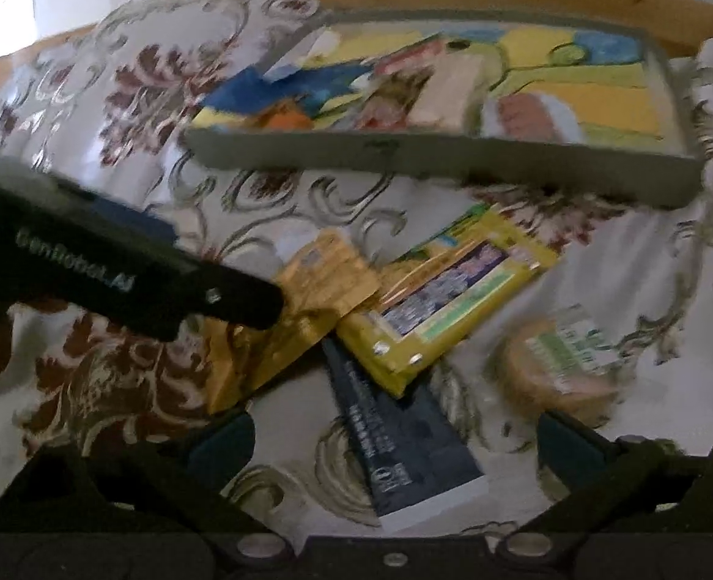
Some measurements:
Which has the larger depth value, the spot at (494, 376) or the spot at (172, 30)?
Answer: The spot at (172, 30)
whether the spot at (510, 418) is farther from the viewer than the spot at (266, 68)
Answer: Nope
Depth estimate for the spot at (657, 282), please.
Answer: Roughly 187 mm
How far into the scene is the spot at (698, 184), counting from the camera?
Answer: Roughly 186 mm
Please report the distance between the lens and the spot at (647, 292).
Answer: Roughly 187 mm
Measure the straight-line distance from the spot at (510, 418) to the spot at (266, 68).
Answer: Roughly 357 mm
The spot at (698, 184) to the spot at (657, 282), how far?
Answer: Roughly 63 mm
